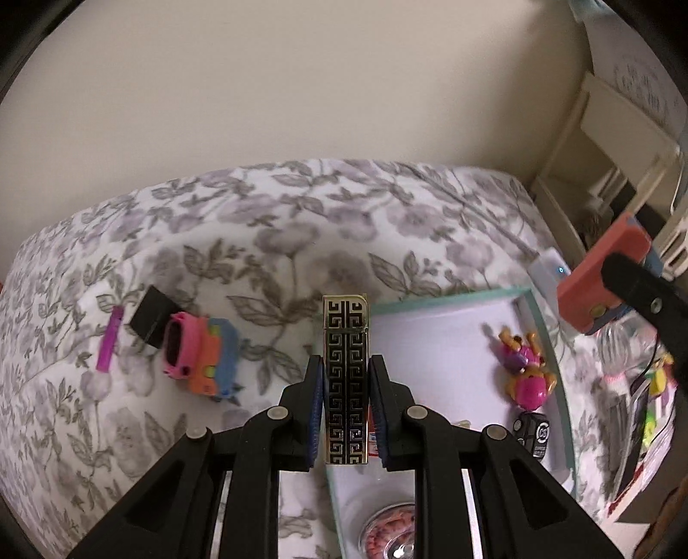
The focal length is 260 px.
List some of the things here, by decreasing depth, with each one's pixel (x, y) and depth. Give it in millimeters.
1. white power bank: [550, 268]; 252 mm
2. white tray: [444, 350]; 229 mm
3. pink toy figurine: [530, 386]; 179 mm
4. black toy car: [531, 430]; 167 mm

